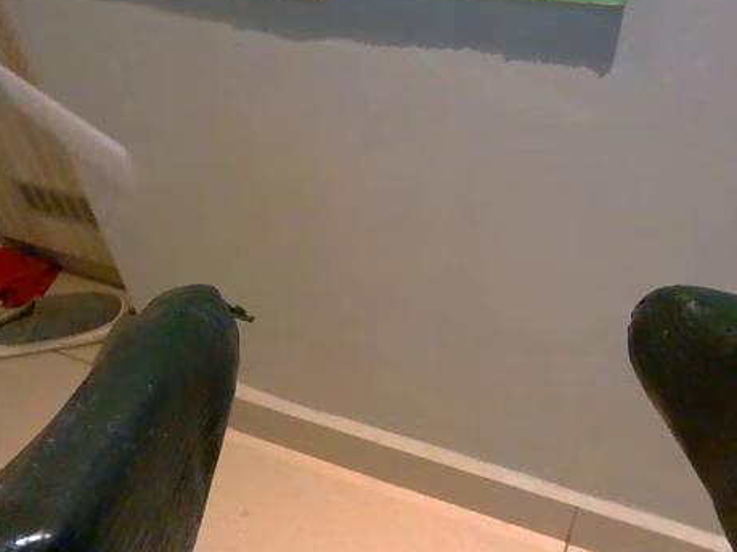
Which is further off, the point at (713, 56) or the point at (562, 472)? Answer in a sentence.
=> Between the point at (713, 56) and the point at (562, 472), the more distant from the lens is the point at (562, 472).
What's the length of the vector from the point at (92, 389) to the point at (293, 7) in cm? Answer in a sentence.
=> As the crow flies, the point at (92, 389) to the point at (293, 7) is 51.7 centimeters.
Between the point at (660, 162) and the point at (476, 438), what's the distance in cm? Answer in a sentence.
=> The point at (476, 438) lies at a distance from the point at (660, 162) of about 44.8 centimeters.
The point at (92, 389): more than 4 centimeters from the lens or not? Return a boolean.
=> True
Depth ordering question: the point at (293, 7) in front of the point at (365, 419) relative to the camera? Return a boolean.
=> True
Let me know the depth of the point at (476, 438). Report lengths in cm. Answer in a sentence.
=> From the lens, the point at (476, 438) is about 80.7 centimeters away.
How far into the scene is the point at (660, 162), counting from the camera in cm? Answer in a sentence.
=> The camera's distance to the point at (660, 162) comes out to 47.4 centimeters.
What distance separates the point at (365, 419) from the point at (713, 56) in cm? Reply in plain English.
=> Straight-line distance, the point at (365, 419) to the point at (713, 56): 61.4 centimeters.
